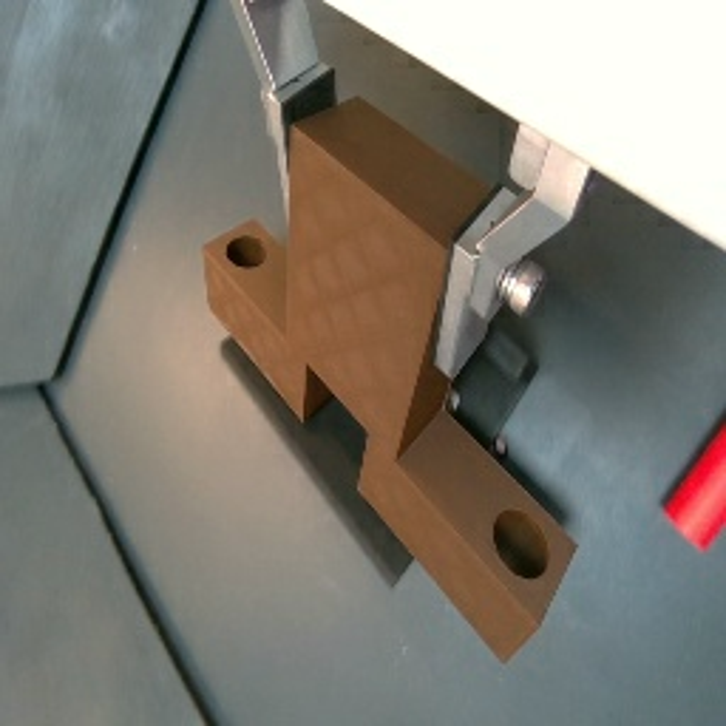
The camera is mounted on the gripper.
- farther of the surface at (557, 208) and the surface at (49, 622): The surface at (49, 622)
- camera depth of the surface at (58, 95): 0.28 m
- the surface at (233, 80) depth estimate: 0.27 m
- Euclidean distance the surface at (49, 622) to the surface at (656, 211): 0.36 m
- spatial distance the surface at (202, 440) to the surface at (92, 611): 0.11 m
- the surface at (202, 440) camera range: 0.27 m
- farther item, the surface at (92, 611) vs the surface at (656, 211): The surface at (92, 611)
